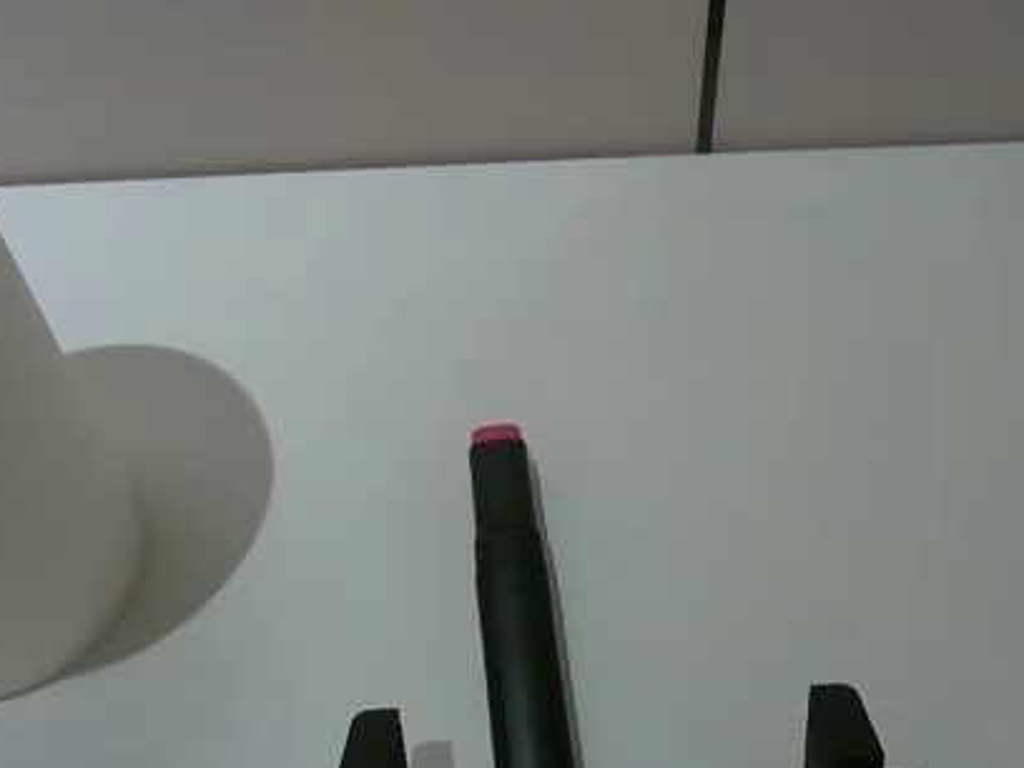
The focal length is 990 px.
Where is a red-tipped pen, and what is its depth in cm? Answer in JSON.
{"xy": [518, 641], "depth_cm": 19.0}
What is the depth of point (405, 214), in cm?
27.3
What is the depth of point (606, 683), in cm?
20.3
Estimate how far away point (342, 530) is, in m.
0.222
